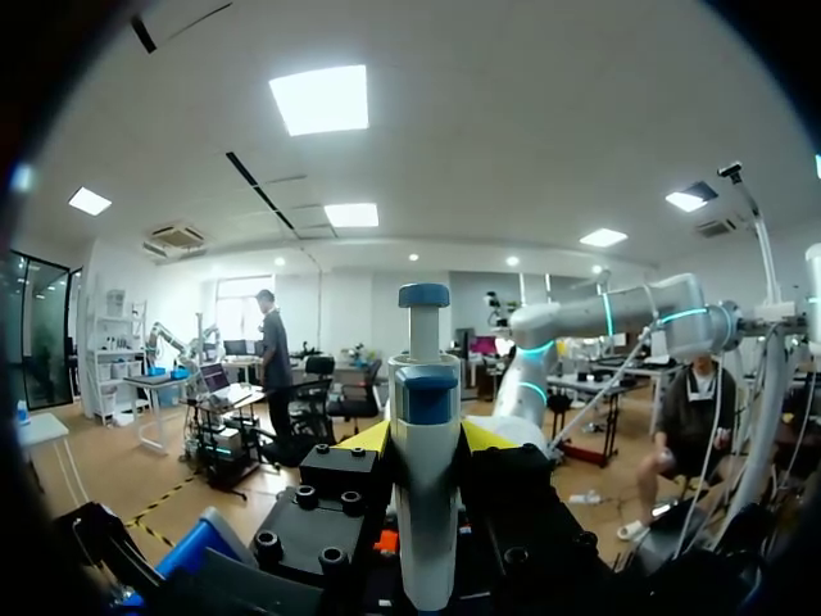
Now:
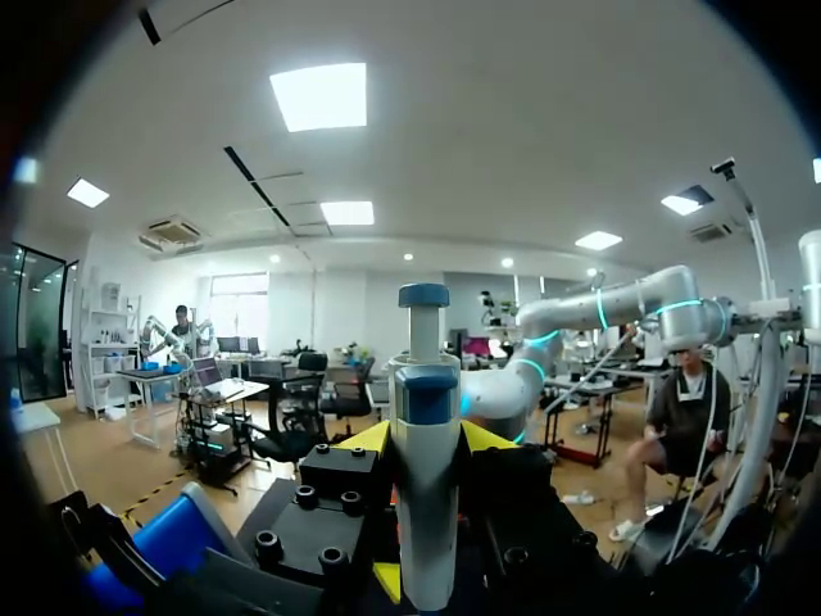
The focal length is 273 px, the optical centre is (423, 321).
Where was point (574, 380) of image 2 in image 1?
[580, 380]
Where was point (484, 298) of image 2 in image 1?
[490, 299]
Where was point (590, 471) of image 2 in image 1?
[597, 471]
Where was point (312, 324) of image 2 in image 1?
[319, 326]
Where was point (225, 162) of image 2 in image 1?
[227, 167]
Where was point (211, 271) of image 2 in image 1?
[215, 275]
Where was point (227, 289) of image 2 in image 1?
[233, 293]
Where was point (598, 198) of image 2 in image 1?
[602, 196]
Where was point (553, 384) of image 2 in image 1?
[560, 383]
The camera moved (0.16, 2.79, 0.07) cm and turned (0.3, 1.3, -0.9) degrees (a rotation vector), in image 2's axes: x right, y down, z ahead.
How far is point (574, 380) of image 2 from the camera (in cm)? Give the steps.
Same point in image 1: (580, 380)
Lens distortion: too large to triangulate
Depth by eye: about 227.5 cm
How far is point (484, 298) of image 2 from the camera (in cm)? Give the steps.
Same point in image 1: (490, 299)
Lens distortion: small
With the camera's turn undone = (490, 299) rotated by (-0.3, -1.3, 0.9) degrees = (484, 302)
Disparity in y = 302 - 298 = 4 px, too small to triangulate
Depth by eye: about 238.7 cm
